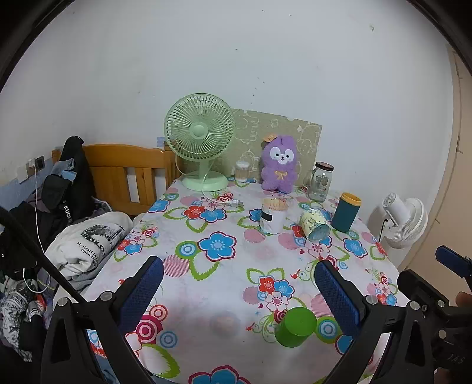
- Compared with the green cup, does the purple plush toy have more room between it and the photo's top edge?
= no
- In the image, which direction should the tipped patterned jar be nudged to increase its distance from the green fan, left or right?
= right
- If someone said the green fan is to the right of the purple plush toy in this photo, would they be right?
= no
- In image coordinates where y increases downward, which object has the smaller y value: the tipped patterned jar or the green cup?
= the tipped patterned jar
- Suppose the tipped patterned jar and a cup placed at the exact middle of the image trade positions. Which way does the tipped patterned jar travel, right or left?
= left
